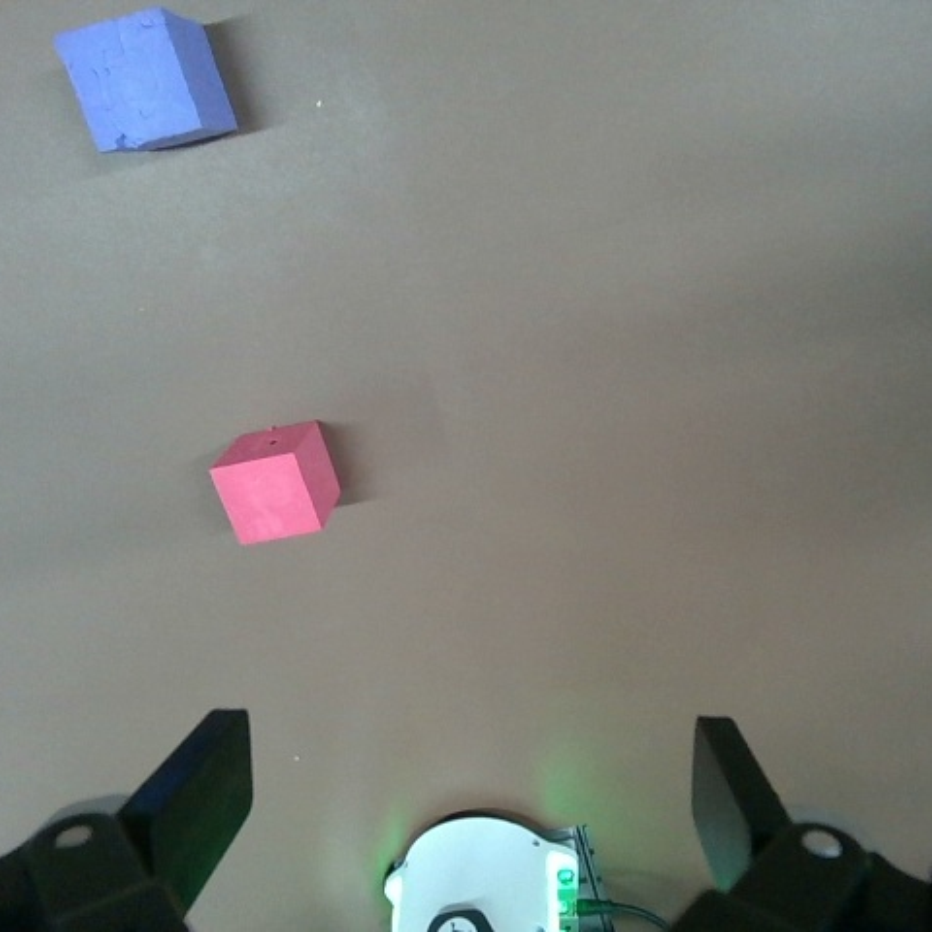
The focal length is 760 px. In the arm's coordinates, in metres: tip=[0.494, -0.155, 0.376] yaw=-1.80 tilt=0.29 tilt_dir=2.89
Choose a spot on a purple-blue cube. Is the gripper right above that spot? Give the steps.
Purple-blue cube: at (146, 76)
Going straight down, the gripper lands at: (507, 357)
Offset right in the picture ≈ -0.188 m
Offset up in the picture ≈ 0.172 m
Picture right, in the arm's axes = (cos(yaw), sin(yaw)) = (cos(-1.80), sin(-1.80)) = (-0.227, -0.974)
Picture up, in the arm's axes = (-sin(yaw), cos(yaw)) = (0.974, -0.227)
Move = offset right · picture right + offset up · picture up = -0.188 · (-0.227, -0.974) + 0.172 · (0.974, -0.227) = (0.210, 0.144) m
Target = tip + move = (0.494, -0.155) + (0.210, 0.144) = (0.704, -0.011) m
Distance to move = √(0.210² + 0.144²) = 0.255 m
Lined up (within 0.02 m)? 0.255 ≥ 0.02, so no
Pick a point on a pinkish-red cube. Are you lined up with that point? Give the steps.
Pinkish-red cube: at (274, 476)
Going straight down, the gripper lands at: (507, 357)
Offset right in the picture ≈ -0.154 m
Offset up in the picture ≈ -0.064 m
Picture right, in the arm's axes = (cos(yaw), sin(yaw)) = (cos(-1.80), sin(-1.80)) = (-0.227, -0.974)
Picture up, in the arm's axes = (-sin(yaw), cos(yaw)) = (0.974, -0.227)
Move = offset right · picture right + offset up · picture up = -0.154 · (-0.227, -0.974) + (-0.064) · (0.974, -0.227) = (-0.027, 0.165) m
Target = tip + move = (0.494, -0.155) + (-0.027, 0.165) = (0.467, 0.010) m
Distance to move = √((-0.027)² + 0.165²) = 0.167 m
Lined up (within 0.02 m)? 0.167 ≥ 0.02, so no
